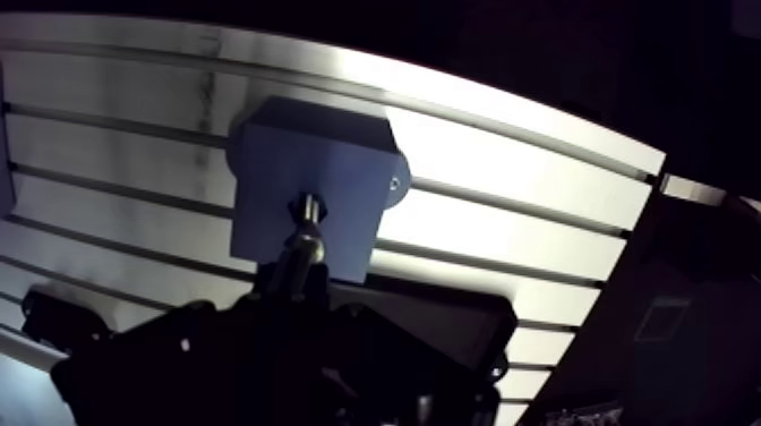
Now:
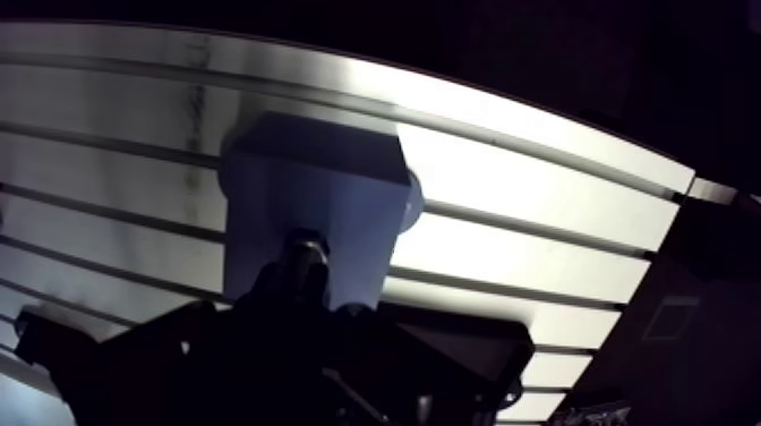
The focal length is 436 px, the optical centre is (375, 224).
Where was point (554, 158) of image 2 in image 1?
[531, 140]
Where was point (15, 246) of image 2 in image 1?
[26, 225]
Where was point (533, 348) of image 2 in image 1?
[516, 322]
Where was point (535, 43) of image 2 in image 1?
[525, 46]
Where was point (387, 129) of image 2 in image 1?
[378, 112]
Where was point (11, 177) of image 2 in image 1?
[27, 158]
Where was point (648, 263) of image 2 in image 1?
[624, 241]
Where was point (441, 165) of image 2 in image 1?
[426, 145]
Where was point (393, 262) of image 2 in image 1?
[379, 235]
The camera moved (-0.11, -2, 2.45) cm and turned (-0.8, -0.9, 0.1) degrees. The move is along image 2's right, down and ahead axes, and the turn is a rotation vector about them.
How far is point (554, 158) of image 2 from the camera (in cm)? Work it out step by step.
Match in image 1: (531, 140)
Lens distortion: too large to triangulate
Depth ~ 25.1 cm
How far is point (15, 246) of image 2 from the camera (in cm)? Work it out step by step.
Match in image 1: (26, 225)
Lens distortion: too large to triangulate
Depth ~ 26.5 cm
